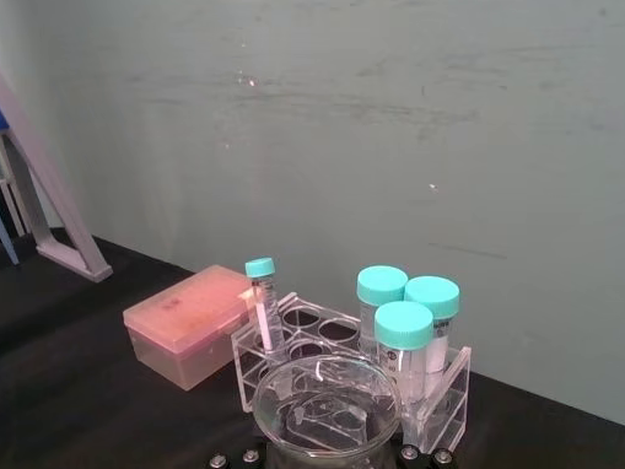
shallower of point (63,357) and point (258,247)	point (63,357)
straight-line distance point (258,247) to point (341,151)	30 cm
3D distance between point (28,16) and point (332,134)	90 cm
further back: point (341,151) or point (502,96)	point (341,151)
lens-to-point (28,16) distance	114 cm
point (3,47) depth value	128 cm
true distance point (502,96) to point (3,47)	132 cm
